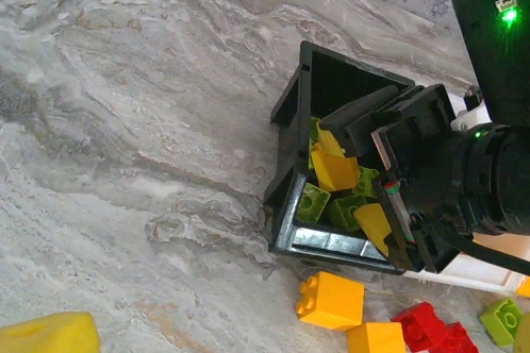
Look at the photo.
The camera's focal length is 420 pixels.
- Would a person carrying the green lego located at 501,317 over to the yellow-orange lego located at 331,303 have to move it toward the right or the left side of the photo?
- left
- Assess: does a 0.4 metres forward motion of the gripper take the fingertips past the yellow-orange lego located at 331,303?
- yes
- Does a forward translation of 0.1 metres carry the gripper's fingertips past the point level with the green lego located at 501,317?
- no
